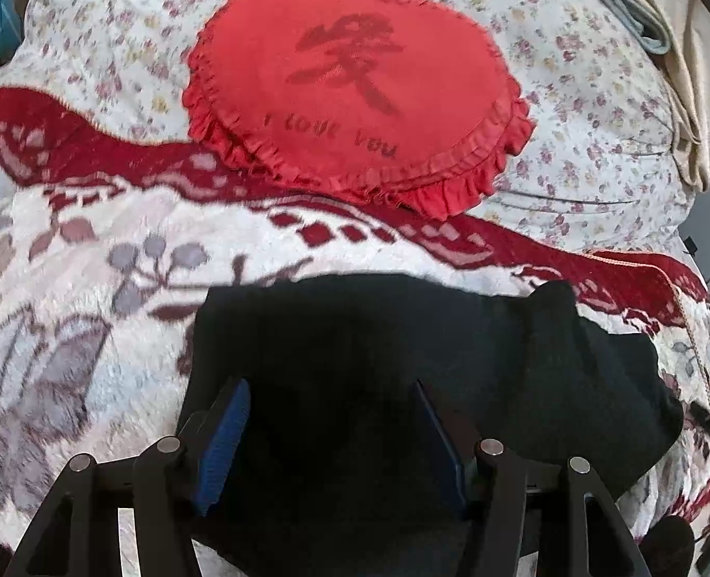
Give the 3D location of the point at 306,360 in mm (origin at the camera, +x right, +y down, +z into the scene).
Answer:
(-22, 33, 143)

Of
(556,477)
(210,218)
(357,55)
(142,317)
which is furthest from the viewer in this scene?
(357,55)

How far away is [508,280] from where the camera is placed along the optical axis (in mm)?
303

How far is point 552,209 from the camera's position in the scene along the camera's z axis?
46.7cm

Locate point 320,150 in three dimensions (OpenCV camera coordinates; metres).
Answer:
(-0.031, -0.136, 0.295)

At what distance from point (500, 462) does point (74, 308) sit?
218mm

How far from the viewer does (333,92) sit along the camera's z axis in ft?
0.891

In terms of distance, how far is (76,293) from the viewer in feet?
0.475

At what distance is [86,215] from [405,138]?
316mm

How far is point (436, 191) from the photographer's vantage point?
355 mm

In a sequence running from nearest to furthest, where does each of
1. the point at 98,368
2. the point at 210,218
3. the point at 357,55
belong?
1. the point at 98,368
2. the point at 210,218
3. the point at 357,55

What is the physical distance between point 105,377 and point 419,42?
0.407 meters

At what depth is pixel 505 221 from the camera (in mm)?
476

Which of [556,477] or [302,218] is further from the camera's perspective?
[302,218]

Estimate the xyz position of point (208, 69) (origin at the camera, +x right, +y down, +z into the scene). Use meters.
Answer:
(-0.151, -0.241, 0.262)

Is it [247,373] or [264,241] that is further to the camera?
[264,241]

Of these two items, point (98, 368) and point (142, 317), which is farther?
point (142, 317)

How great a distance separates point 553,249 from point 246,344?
47.2cm

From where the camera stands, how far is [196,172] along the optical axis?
25.9 cm

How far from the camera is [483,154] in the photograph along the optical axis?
1.126 feet

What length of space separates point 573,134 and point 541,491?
62.5cm

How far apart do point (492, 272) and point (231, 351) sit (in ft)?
0.820

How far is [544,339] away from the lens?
0.652ft
